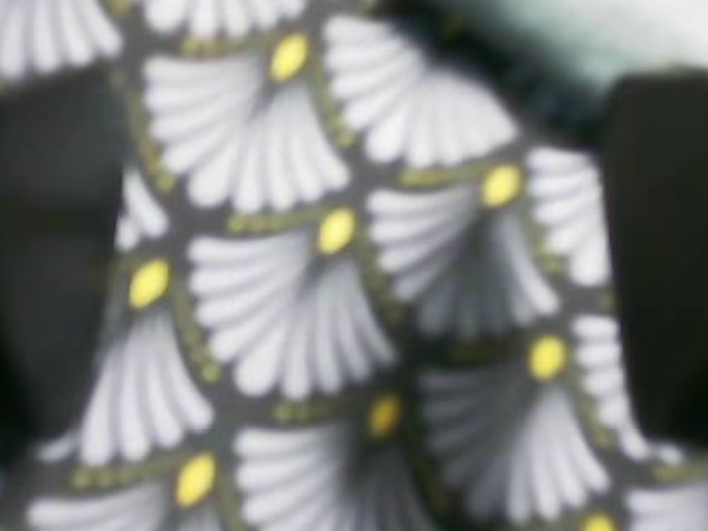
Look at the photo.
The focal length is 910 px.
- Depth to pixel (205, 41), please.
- About 132 mm
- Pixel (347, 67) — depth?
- About 137 mm
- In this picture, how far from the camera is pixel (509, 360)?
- About 139 mm
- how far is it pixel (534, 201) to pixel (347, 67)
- About 36 mm
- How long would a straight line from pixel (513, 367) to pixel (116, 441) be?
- About 58 mm
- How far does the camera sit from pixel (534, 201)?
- About 143 mm
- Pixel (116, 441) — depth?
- About 123 mm
